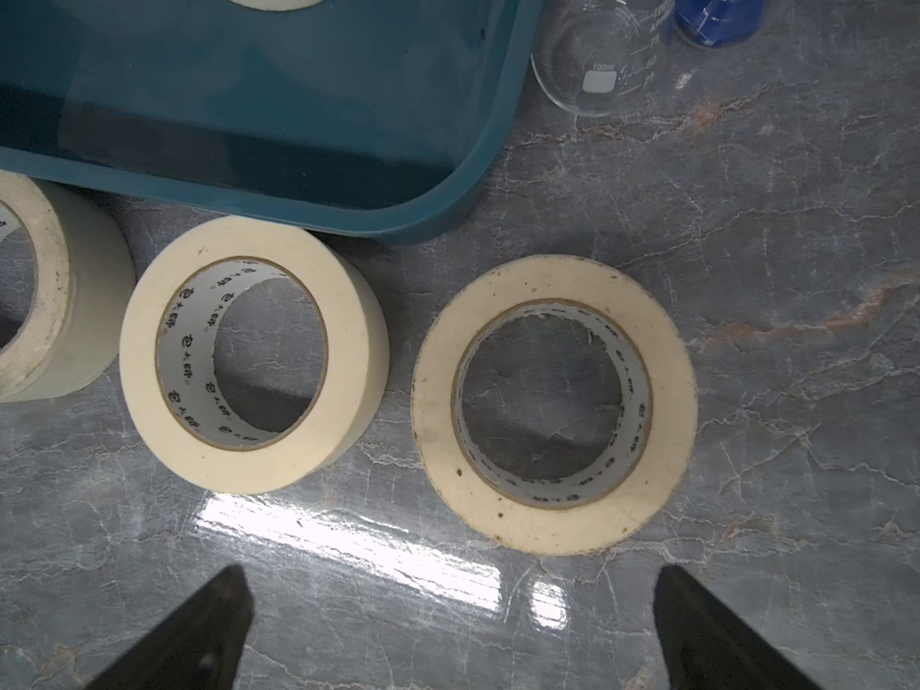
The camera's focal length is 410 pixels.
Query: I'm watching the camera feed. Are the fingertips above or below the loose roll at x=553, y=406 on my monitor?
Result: Below.
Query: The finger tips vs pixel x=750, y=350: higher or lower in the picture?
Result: Lower.
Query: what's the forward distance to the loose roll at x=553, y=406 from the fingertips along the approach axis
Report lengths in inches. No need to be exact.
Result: Around 4 in.
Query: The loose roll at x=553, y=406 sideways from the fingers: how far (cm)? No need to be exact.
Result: 5 cm right.
